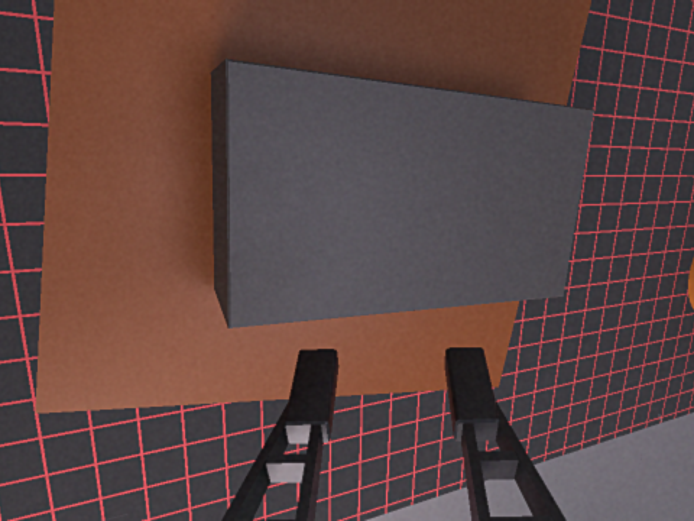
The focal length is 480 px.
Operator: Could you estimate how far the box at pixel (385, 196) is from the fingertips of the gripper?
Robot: 9.2 cm
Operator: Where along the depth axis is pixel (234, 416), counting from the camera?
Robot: 24.4 cm
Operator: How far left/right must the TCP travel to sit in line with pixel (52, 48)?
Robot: 12.4 cm to the left
